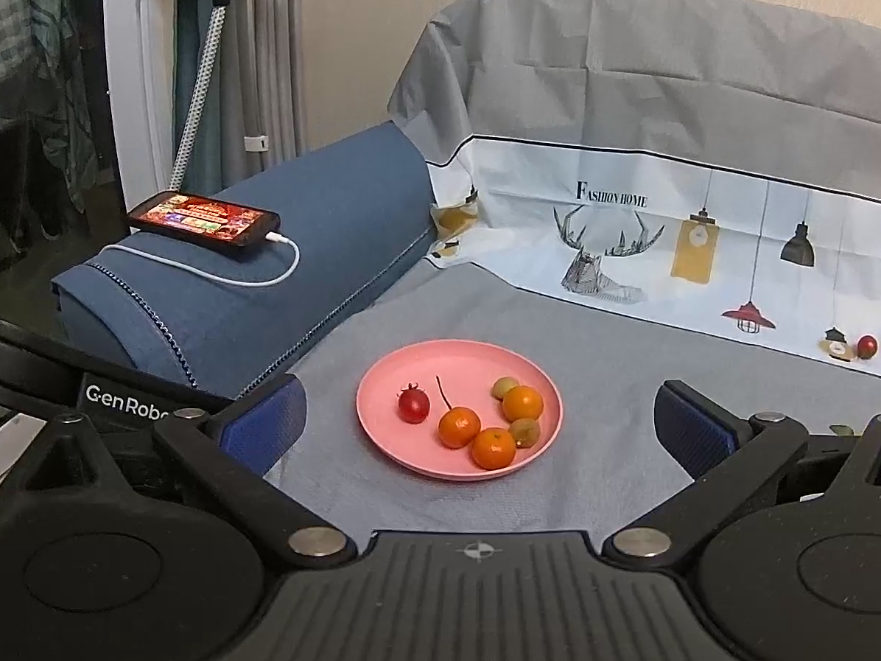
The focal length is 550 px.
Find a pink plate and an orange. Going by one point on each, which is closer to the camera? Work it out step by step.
Pink plate: pixel (468, 365), depth ≈ 59.2 cm
Orange: pixel (492, 449), depth ≈ 45.9 cm
Compare the depths: 45.9 < 59.2
Answer: orange
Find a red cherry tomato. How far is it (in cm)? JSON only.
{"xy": [414, 402], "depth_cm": 51.1}
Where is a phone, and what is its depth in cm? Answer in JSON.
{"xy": [197, 219], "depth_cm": 50.2}
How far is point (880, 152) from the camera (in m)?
0.695
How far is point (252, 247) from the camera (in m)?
0.489
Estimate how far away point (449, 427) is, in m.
0.477
